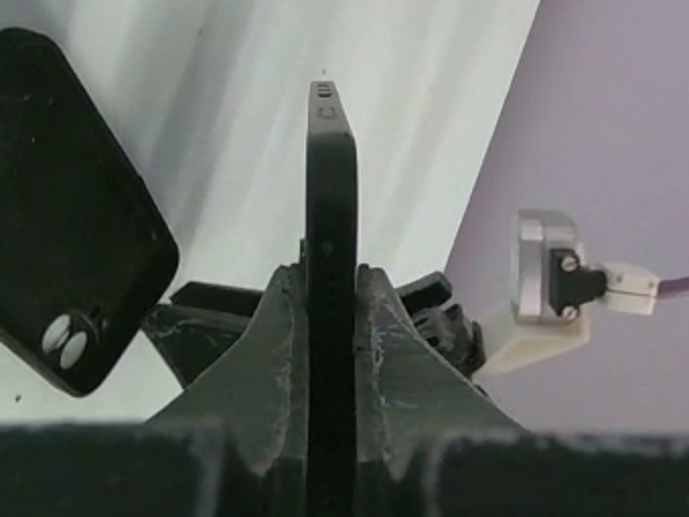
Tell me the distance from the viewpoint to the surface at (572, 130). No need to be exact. 87 cm
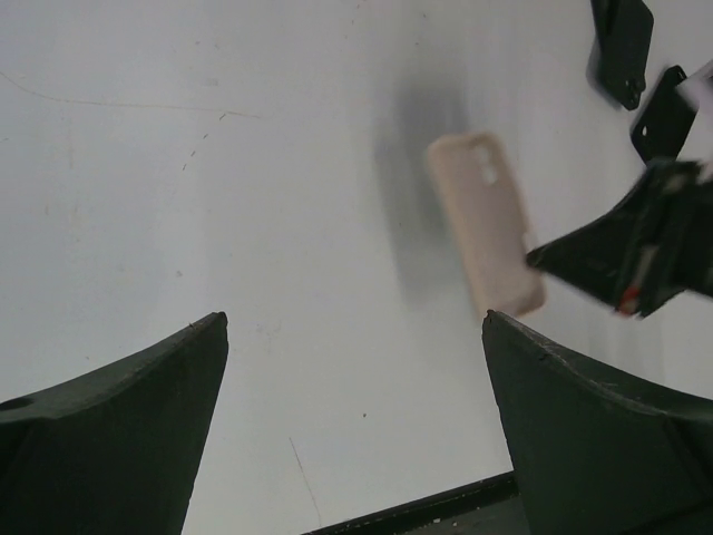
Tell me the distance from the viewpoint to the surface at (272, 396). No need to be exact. 31 cm
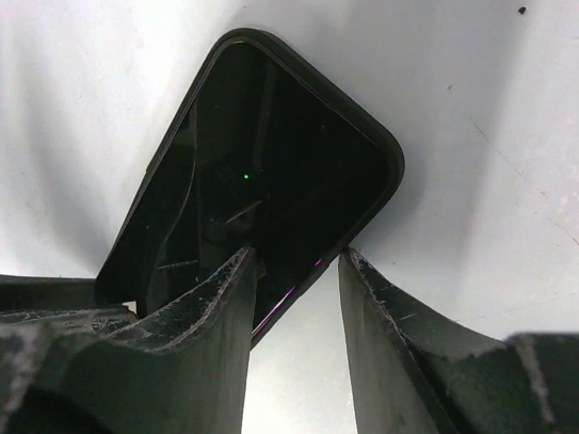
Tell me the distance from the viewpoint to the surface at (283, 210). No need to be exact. 16 cm
